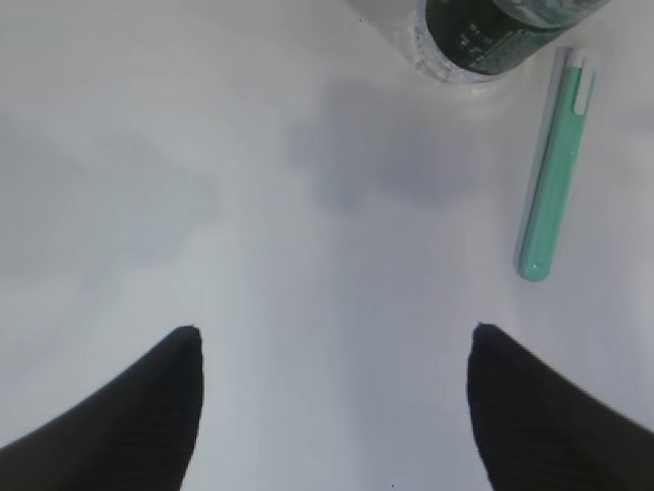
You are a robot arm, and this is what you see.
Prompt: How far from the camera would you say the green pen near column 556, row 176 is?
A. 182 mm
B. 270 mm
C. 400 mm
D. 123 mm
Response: B

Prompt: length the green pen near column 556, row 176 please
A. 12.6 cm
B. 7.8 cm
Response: A

